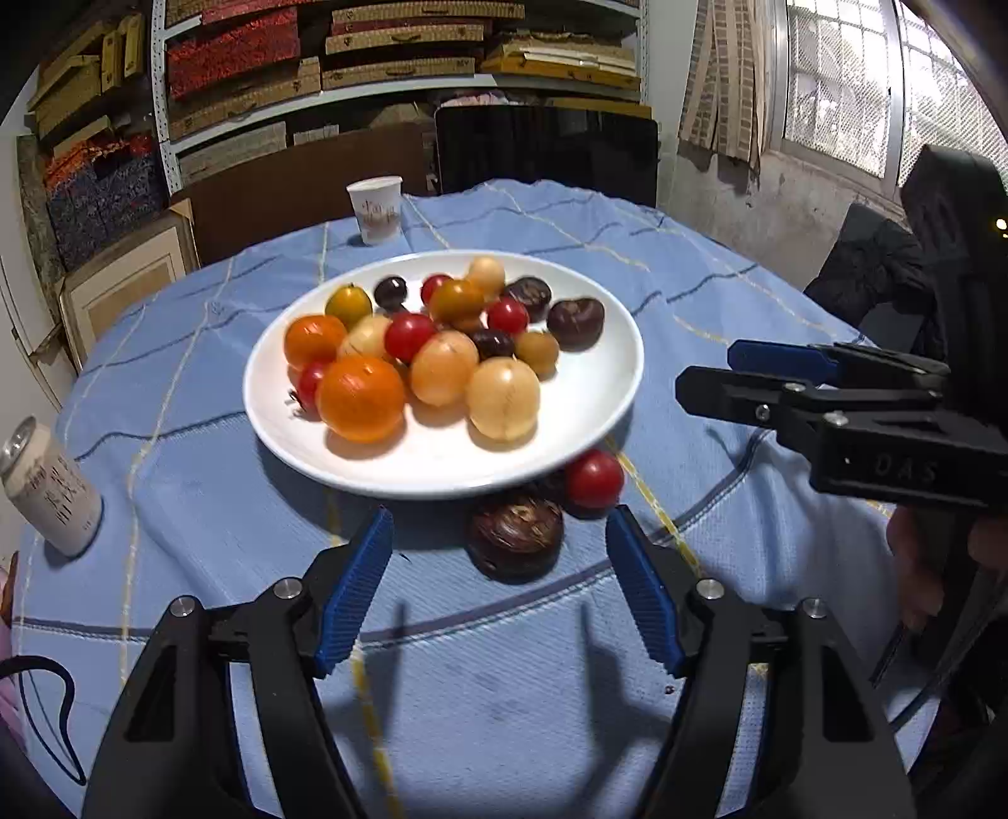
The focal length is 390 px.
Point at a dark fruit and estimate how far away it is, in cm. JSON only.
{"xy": [575, 322], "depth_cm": 25.1}
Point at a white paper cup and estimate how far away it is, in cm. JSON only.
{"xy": [376, 200], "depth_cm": 40.9}
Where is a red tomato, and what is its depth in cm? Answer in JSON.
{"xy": [593, 476], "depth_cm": 16.9}
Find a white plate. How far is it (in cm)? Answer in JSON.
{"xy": [435, 458], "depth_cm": 19.6}
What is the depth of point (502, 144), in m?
1.10
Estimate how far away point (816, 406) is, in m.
0.09
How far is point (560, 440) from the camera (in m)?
0.20
